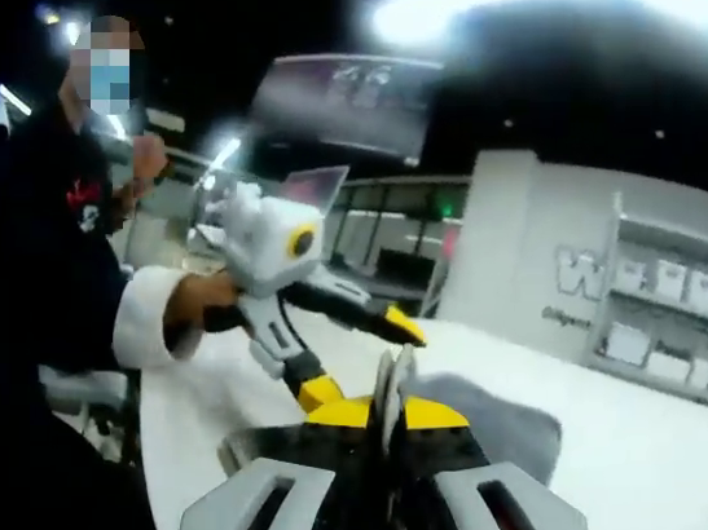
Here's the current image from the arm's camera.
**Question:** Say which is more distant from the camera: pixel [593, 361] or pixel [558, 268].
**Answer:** pixel [558, 268]

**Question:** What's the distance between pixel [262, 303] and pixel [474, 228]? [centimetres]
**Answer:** 286 centimetres

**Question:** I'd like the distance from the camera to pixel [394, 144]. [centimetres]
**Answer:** 64 centimetres

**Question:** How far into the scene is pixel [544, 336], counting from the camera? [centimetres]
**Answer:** 212 centimetres

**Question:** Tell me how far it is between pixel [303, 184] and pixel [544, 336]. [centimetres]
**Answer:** 254 centimetres

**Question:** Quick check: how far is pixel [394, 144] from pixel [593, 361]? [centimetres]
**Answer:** 204 centimetres

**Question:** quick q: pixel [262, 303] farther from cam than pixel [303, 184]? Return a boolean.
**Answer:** false

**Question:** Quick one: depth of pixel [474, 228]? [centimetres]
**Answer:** 270 centimetres

